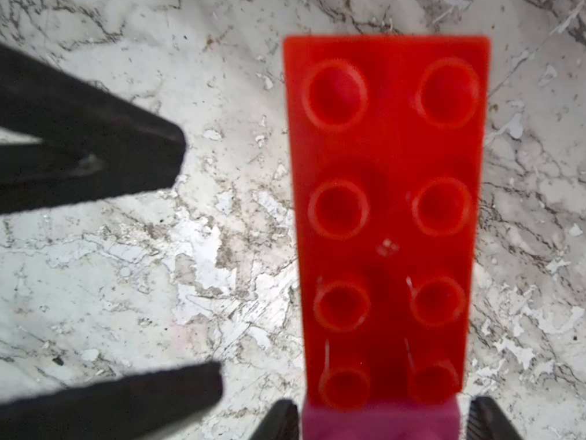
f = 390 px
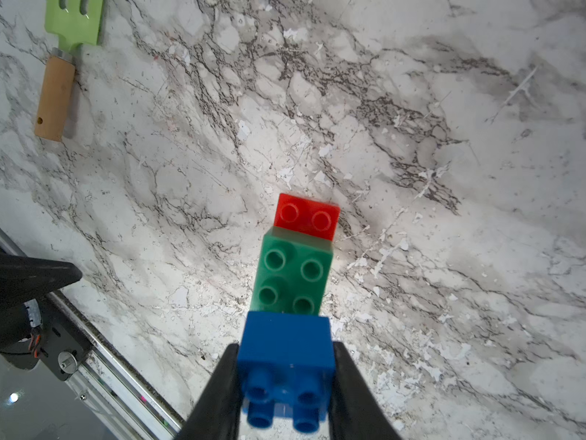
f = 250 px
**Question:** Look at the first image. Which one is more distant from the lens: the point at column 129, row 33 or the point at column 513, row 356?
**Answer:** The farther one is the point at column 513, row 356.

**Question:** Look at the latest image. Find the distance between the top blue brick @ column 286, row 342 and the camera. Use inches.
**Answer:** Around 3.4 inches.

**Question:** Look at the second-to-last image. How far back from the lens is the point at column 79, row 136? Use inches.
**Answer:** Depth: 2.8 inches.

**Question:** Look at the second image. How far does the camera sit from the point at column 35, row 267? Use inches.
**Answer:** I'd say 5.6 inches.

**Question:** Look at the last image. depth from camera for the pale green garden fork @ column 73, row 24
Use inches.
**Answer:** The depth is 9.6 inches.

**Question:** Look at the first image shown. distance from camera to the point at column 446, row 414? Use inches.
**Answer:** 2.8 inches, roughly.

